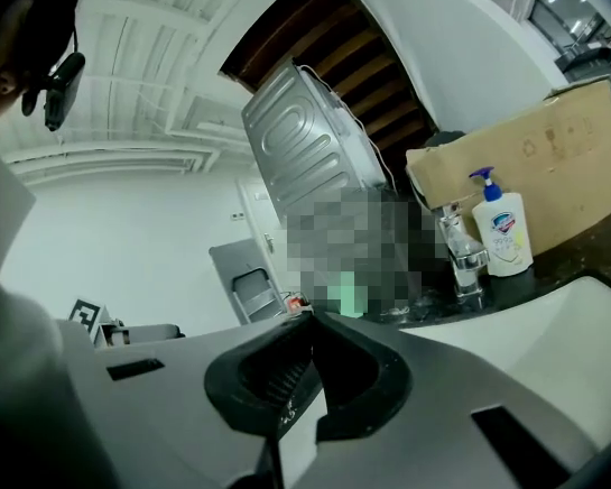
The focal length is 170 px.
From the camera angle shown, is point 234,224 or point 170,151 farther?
point 234,224

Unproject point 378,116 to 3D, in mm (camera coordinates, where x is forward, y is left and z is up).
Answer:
(1491, -814, 1431)

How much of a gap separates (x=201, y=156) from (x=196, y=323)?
1.985m

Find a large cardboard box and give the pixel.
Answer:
[534, 171]

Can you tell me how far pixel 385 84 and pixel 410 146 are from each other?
0.926 metres

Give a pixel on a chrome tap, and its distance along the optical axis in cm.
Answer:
(462, 257), 22.1 cm

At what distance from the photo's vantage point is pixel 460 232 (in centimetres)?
21.8

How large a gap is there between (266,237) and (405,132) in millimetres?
2429

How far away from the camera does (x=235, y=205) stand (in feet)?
7.916

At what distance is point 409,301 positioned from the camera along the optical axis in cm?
32.1

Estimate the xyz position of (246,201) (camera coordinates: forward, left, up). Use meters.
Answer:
(2.544, 0.944, 0.672)

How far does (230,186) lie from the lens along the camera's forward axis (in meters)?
2.414

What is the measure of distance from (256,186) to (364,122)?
6.545 ft

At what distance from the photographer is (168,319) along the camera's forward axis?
55.98 inches

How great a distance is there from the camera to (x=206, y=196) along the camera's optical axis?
2093mm

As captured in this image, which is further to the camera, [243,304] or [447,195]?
[243,304]

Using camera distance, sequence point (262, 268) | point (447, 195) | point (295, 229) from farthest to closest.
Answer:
1. point (262, 268)
2. point (295, 229)
3. point (447, 195)

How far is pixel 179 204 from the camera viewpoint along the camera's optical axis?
180.0 centimetres

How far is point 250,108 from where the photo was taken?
813mm
